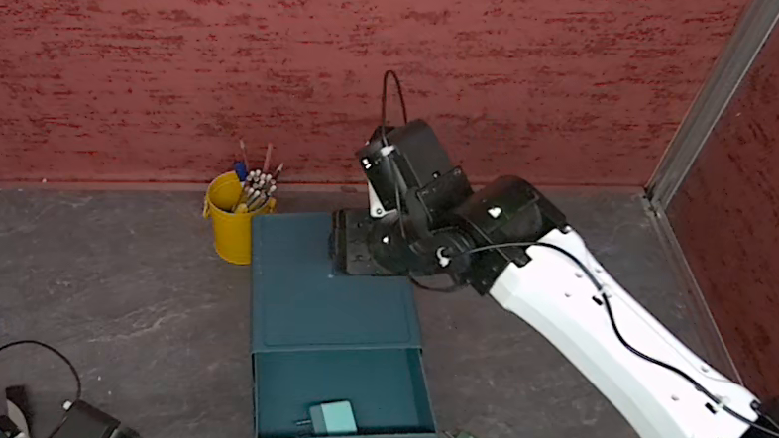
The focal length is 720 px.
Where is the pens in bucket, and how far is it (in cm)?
(261, 185), 100.4 cm
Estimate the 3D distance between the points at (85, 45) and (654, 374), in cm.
88.3
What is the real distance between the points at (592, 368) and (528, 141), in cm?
76.5
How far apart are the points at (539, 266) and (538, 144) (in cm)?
75.7
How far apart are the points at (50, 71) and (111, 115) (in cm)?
11.5
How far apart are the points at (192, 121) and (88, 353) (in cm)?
40.5
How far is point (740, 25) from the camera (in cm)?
101.3
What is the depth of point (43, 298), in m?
1.09
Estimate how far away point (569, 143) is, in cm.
119.4
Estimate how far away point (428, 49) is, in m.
1.05
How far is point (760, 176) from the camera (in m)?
1.03
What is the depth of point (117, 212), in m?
1.20
